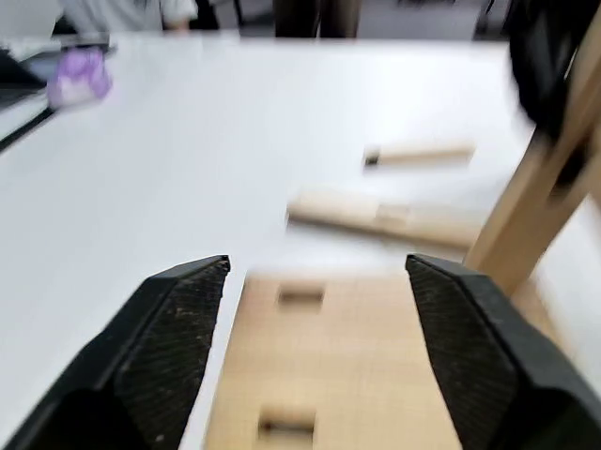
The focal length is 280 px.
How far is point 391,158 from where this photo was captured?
0.356 meters

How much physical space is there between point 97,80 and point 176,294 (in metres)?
0.688

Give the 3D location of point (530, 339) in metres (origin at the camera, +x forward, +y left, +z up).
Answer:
(0.054, -0.042, -0.018)

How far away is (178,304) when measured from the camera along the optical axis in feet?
0.222

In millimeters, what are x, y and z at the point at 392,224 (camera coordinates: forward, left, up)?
(265, -79, 17)

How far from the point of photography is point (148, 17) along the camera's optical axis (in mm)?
970

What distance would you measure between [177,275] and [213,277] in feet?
0.061

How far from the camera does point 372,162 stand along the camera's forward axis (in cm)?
35.9

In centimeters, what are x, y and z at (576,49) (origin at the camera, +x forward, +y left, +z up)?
(11.4, -11.0, 8.0)

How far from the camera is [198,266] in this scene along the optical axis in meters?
0.083

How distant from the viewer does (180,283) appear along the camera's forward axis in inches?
2.74

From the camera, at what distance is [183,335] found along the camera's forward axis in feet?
0.229

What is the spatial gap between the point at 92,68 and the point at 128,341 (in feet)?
2.301

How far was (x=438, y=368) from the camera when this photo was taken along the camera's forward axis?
78mm

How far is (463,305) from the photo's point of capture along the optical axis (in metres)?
0.065

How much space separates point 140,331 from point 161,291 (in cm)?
1.1

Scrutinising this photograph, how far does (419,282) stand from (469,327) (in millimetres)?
29
